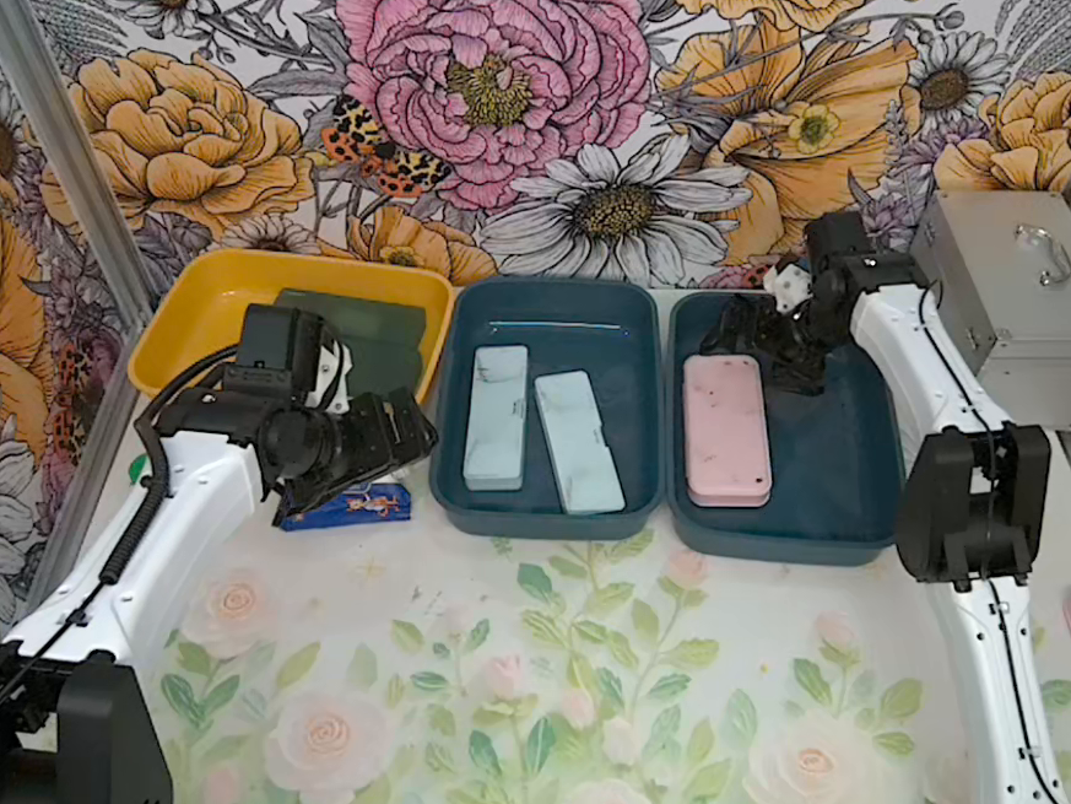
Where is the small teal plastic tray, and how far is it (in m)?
(483, 311), 1.134 m
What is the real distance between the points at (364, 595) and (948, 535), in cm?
56.9
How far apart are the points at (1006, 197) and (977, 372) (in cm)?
26.3
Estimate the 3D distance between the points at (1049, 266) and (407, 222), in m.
0.762
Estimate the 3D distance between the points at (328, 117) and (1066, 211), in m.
0.885
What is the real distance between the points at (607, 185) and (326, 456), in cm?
56.7
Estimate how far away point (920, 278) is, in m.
0.844
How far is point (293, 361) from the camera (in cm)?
69.7
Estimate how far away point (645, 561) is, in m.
0.993
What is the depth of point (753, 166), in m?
1.127
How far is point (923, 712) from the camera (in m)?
0.892
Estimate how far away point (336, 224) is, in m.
1.185
